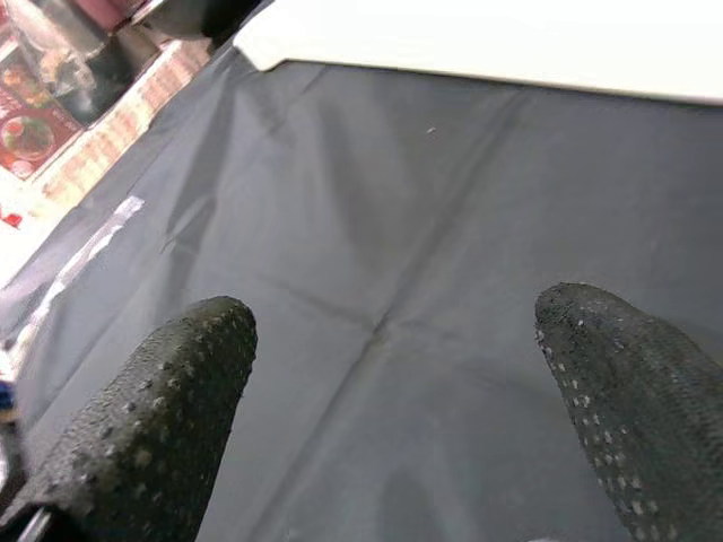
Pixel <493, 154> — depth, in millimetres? About 193 mm
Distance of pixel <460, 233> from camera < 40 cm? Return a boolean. True
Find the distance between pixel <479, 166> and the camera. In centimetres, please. About 19.3 cm
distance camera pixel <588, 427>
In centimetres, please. About 8.2 cm
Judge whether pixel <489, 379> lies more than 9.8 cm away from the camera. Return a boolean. True
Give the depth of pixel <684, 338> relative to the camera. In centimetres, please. About 7.0 cm
